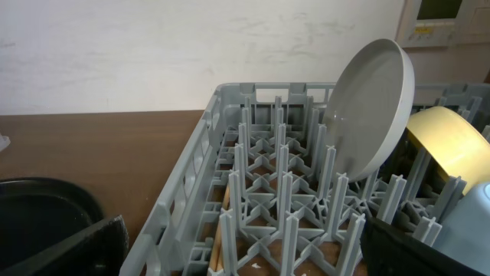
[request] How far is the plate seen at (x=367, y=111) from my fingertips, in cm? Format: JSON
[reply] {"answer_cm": 29}
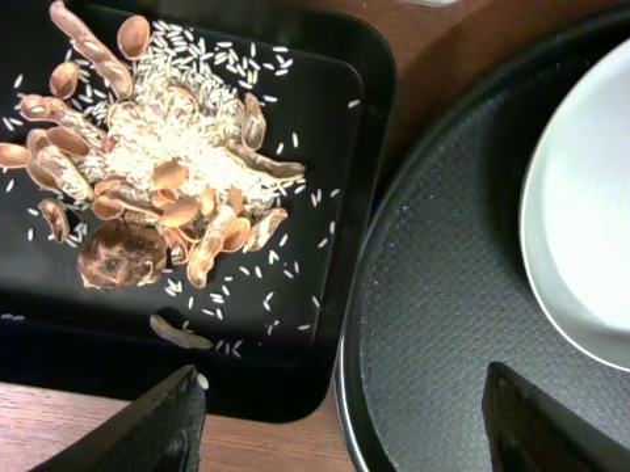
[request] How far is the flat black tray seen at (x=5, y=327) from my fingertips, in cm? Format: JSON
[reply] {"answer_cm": 22}
